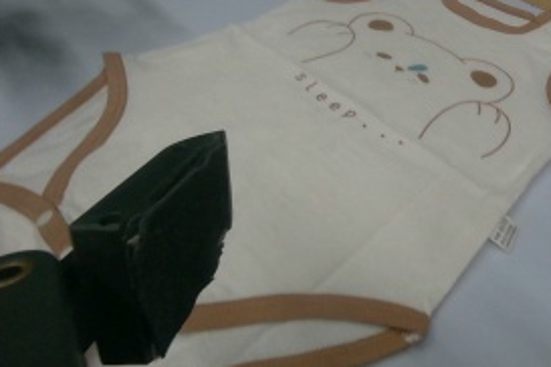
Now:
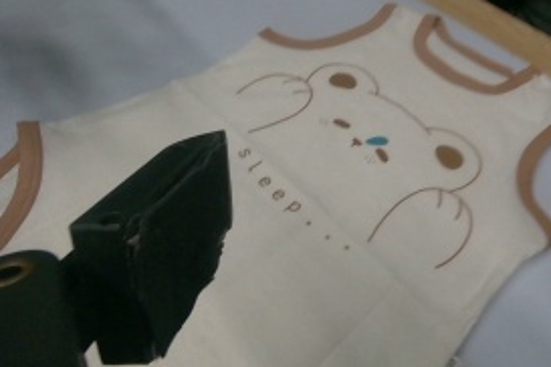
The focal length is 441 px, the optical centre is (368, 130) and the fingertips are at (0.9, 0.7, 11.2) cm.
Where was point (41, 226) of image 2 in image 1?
[133, 128]
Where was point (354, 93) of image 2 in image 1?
[392, 34]
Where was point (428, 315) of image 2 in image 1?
[480, 188]
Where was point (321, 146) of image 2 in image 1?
[368, 71]
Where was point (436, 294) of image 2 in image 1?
[484, 174]
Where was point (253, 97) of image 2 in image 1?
[302, 37]
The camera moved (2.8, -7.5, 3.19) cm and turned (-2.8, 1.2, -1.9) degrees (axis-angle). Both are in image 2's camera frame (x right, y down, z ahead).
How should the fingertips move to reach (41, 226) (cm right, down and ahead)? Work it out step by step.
Same point in image 1: (133, 128)
Lens distortion: small
With the camera's turn undone = (133, 128) rotated by (2.8, -1.2, 1.9) degrees = (121, 98)
Shift in y = 98 - 226 = -128 px
Pixels from centre = 98 - 130 = -32 px
Depth = (focal length × move down - pixels from centre × move ahead) / shift = (441 × (-7.5) - (-32) × 3.19) / (-128) = (-3307.5 - (-102.08)) / (-128) = -3205.42 / (-128) = 25.0 cm
Right of the camera ≈ -18.8 cm
Down from the camera ≈ 5.6 cm
From the fingertips = (right, down, depth) - fingertips = (-18.8, 5.6, 25.0) - (0.9, 0.7, 11.2) = (-19.7, 4.9, 13.8) cm
Would the fingertips close on that exact spot? no
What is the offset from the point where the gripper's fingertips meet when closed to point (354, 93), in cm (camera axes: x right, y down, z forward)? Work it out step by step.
Same point in image 1: (392, 34)
Lens distortion: small
With the camera's turn undone = (392, 34) rotated by (2.8, -1.2, 1.9) degrees = (387, 12)
Shift in y = 12 - 93 = -81 px
Pixels from centre = 12 - 130 = -118 px
Depth = (focal length × move down - pixels from centre × move ahead) / shift = (441 × (-7.5) - (-118) × 3.19) / (-81) = (-3307.5 - (-376.42)) / (-81) = -2931.08 / (-81) = 36.2 cm
Right of the camera = (x - centre x) × depth / focal length = (354 - 368) × 36.2 / 441 = -1.1 cm
Down from the camera = (y - centre y) × depth / focal length = (93 - 130) × 36.2 / 441 = -3.0 cm
From the fingertips = (right, down, depth) - fingertips = (-1.1, -3.0, 36.2) - (0.9, 0.7, 11.2) = (-2.0, -3.7, 25.0) cm
Would the fingertips close on that exact spot? no
